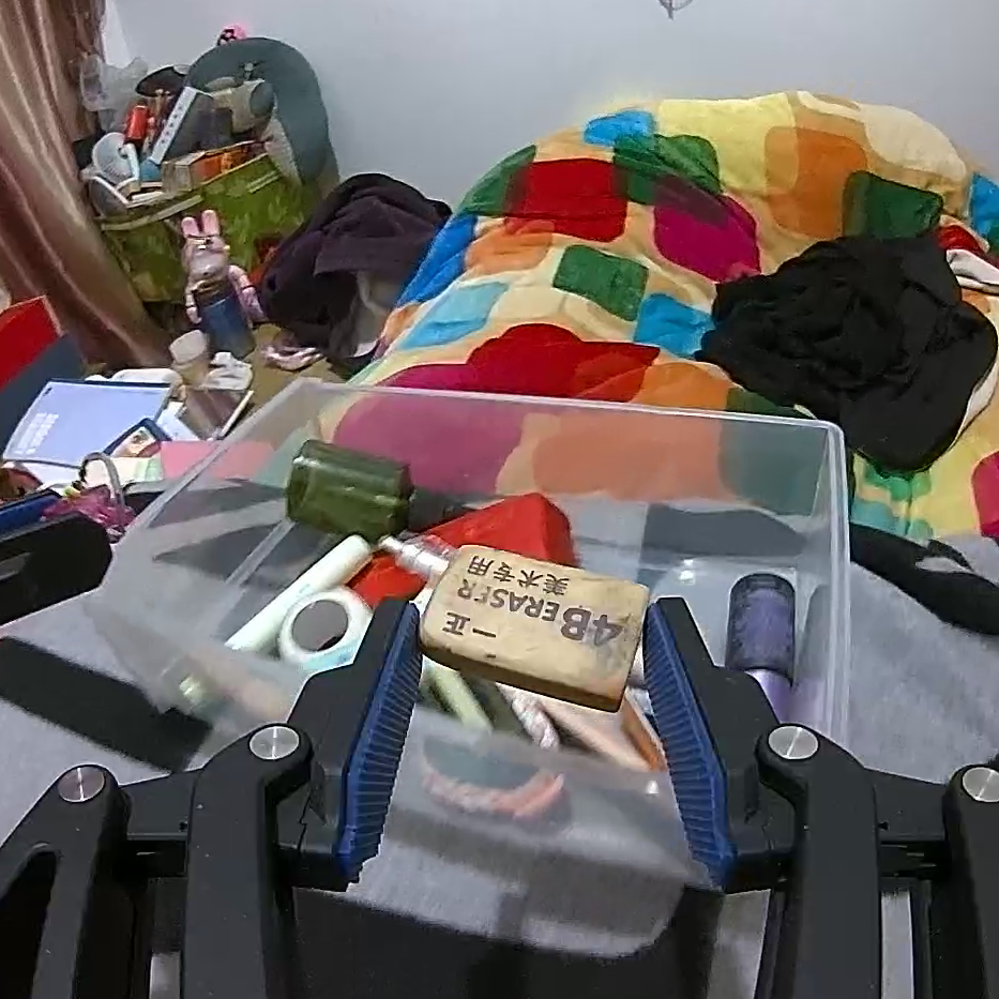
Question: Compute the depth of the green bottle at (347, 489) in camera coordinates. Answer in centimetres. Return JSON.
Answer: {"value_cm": 29.9}

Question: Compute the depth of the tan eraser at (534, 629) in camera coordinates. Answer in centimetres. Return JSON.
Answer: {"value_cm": 11.6}

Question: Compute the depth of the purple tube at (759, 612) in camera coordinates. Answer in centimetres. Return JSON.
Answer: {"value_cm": 22.3}

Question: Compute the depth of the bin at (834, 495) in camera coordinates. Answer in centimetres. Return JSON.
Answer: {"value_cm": 20.2}

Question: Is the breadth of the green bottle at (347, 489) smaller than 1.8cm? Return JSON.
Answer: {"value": false}

